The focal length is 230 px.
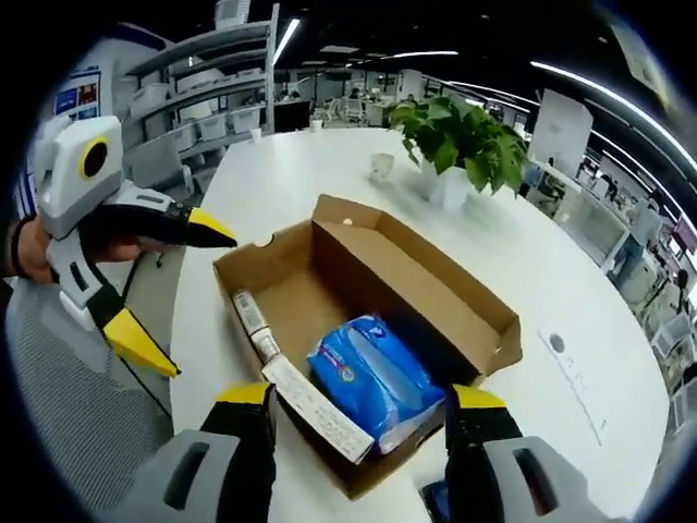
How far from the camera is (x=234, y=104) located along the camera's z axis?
3511 mm

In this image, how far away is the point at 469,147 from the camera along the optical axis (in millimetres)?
407

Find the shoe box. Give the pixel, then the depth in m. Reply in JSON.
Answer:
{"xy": [294, 289], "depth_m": 0.341}

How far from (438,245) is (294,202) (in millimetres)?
356

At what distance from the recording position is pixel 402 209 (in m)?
0.540

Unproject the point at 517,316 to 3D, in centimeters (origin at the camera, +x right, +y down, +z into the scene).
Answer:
(22.8, 5.3, 27.5)

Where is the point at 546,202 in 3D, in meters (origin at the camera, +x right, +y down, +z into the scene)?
(3.143, -1.323, 2.787)

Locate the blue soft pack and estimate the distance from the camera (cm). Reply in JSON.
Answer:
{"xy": [377, 377], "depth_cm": 19.8}

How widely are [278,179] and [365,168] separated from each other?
299mm

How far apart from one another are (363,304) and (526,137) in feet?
19.328

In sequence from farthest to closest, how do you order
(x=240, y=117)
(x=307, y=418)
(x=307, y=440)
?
(x=240, y=117)
(x=307, y=440)
(x=307, y=418)

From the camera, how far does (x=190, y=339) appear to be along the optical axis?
0.859ft

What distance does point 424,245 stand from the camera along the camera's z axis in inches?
14.60

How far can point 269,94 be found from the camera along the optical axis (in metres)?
1.339

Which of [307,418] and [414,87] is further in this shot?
[414,87]

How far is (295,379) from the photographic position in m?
0.188

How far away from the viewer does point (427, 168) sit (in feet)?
1.716

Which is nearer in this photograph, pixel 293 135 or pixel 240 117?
pixel 293 135

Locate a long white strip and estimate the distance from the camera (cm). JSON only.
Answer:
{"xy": [318, 408], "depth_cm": 17.2}

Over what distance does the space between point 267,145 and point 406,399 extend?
4.092 feet
